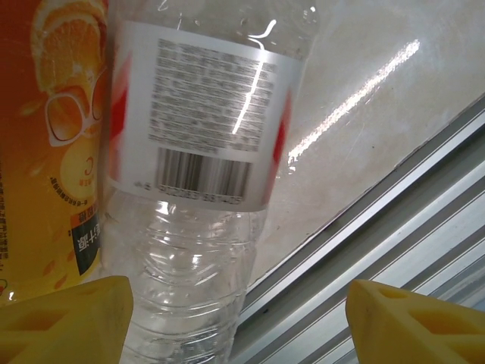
Input: Tell me the sideways distance I'd have to cover to line up with the orange juice bottle located at <53, 41>. Reply in plain English.
Output: I'd say 54 millimetres to the left.
Input: Determine the axial distance between the fingertips and the orange juice bottle located at <53, 41>. Reply in plain English.
Output: About 25 millimetres.
Input: I'd like to know the vertical offset, gripper frame, from my fingers' line to the orange juice bottle located at <53, 41>. Reply in plain English.
Output: Shift 72 millimetres up to line up.
